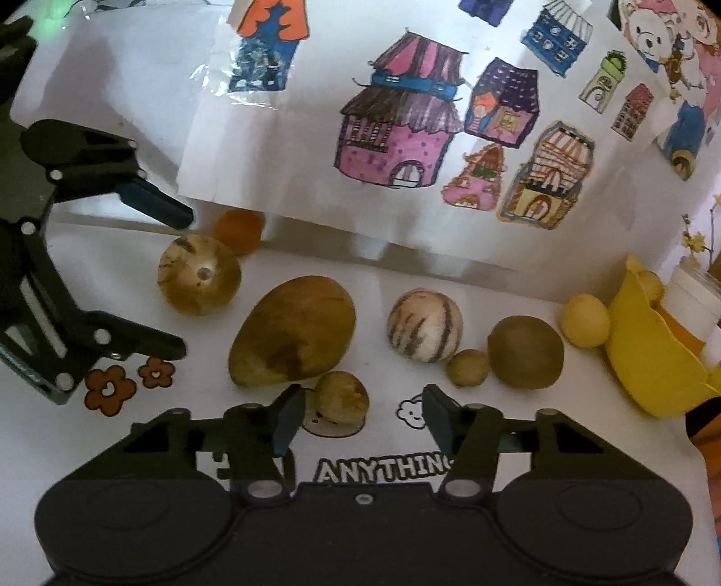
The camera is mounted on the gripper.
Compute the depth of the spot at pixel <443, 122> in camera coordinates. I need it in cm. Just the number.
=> 20
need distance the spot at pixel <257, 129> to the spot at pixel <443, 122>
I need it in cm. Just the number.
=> 12
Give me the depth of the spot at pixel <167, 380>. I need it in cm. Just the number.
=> 16
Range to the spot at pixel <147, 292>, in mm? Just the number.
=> 190
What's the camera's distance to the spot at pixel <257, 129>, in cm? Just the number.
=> 19
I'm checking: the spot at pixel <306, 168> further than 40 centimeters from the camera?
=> no
